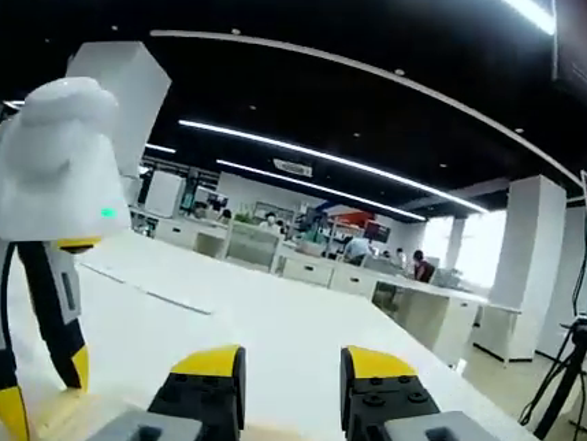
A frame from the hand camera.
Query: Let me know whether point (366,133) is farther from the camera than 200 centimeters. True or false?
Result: True
